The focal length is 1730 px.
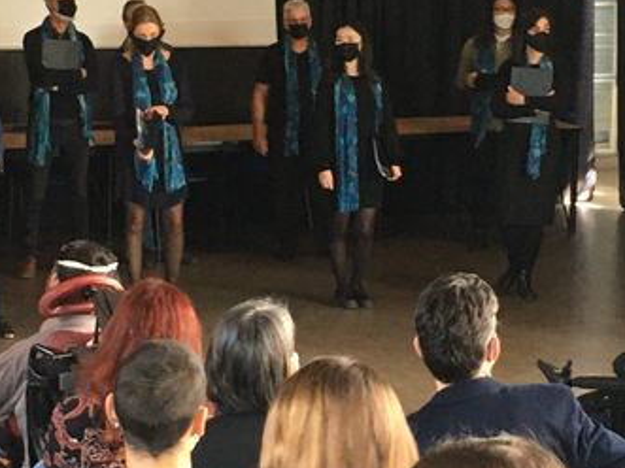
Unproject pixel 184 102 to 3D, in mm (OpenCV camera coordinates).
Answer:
(-654, -669, 8808)

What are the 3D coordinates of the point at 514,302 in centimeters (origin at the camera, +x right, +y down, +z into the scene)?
(106, 36, 903)

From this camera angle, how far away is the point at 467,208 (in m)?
11.9

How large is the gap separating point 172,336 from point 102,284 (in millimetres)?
1188

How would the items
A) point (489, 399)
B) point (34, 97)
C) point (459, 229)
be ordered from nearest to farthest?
point (489, 399) < point (34, 97) < point (459, 229)

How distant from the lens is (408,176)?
12.0m

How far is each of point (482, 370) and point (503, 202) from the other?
5101 millimetres

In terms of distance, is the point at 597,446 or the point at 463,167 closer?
the point at 597,446

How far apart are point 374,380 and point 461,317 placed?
1.30 meters

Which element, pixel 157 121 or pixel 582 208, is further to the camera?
pixel 582 208

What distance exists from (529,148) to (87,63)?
243cm

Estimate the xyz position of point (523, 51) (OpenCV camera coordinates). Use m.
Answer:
(1.11, -0.96, 9.02)

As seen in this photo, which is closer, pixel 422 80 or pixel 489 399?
pixel 489 399

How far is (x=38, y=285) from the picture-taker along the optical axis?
9.34 meters

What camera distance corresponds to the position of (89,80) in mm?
9397

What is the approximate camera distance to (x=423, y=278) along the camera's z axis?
9.83 m

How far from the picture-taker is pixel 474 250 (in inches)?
420

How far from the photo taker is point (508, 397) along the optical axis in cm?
373

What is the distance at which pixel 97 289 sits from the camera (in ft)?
16.3

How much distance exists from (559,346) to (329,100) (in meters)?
1.68

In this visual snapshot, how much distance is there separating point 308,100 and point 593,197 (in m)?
3.47

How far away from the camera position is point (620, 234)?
11263mm

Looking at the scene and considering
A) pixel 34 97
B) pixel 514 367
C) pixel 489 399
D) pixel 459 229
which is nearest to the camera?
pixel 489 399
